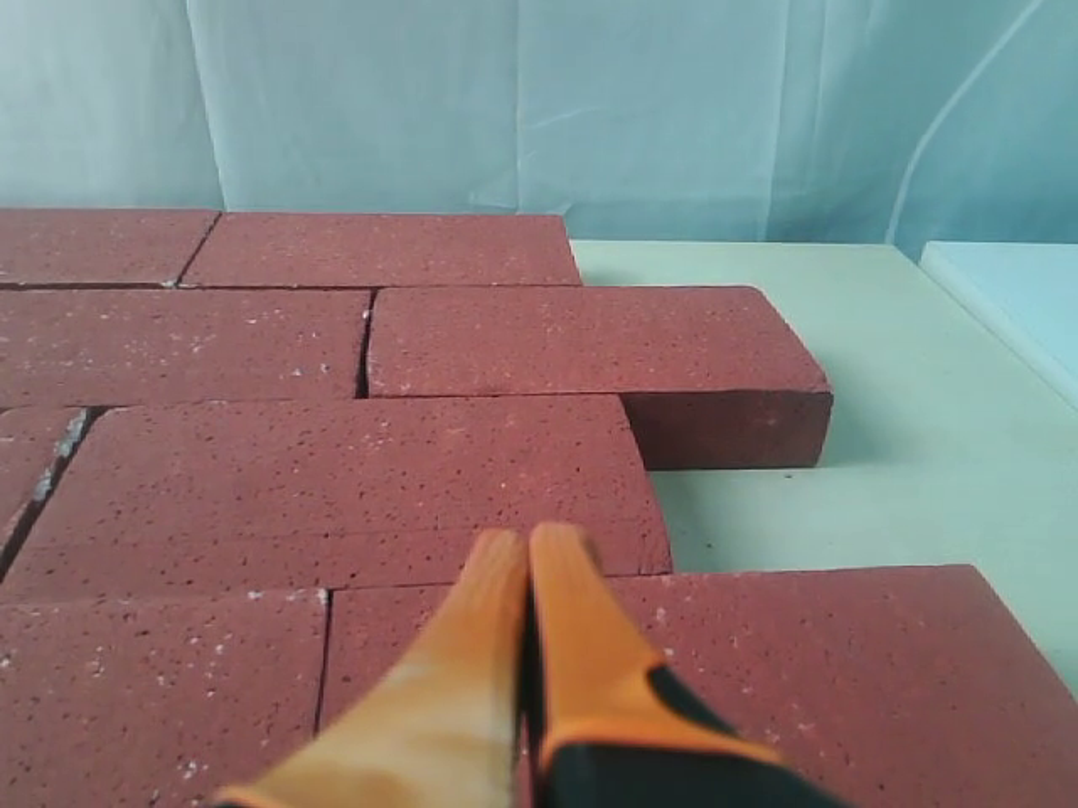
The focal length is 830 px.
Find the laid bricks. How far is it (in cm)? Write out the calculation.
Position in the image: (339, 478)
Endpoints: (47, 507), (647, 480)
Apparent span = √((647 − 47)² + (507 − 480)²) = 601 px
Physical span ≈ 23.7 cm
Distance from the camera = focal length × physical span / apparent span = 830 × 23.7 / 601 = 32.7 cm
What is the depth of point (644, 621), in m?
0.28
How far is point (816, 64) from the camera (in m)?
0.66
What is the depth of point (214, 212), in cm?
57.6
